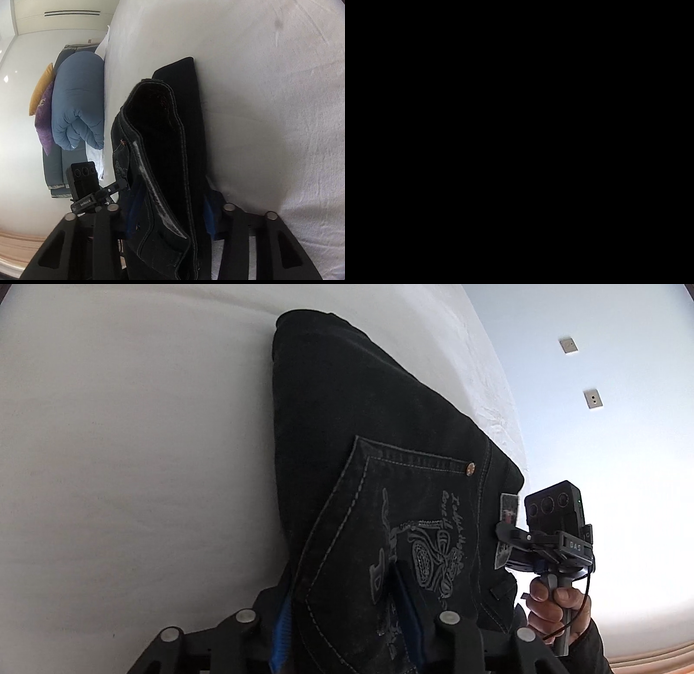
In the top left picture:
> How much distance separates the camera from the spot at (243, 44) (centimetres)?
About 8.4 centimetres
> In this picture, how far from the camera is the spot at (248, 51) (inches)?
About 3.2 inches
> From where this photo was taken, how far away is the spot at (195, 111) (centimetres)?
About 12.3 centimetres
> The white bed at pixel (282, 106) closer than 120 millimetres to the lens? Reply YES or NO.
YES
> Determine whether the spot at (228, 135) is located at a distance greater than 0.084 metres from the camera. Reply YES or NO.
YES
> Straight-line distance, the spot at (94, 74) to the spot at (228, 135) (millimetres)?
About 1010 millimetres
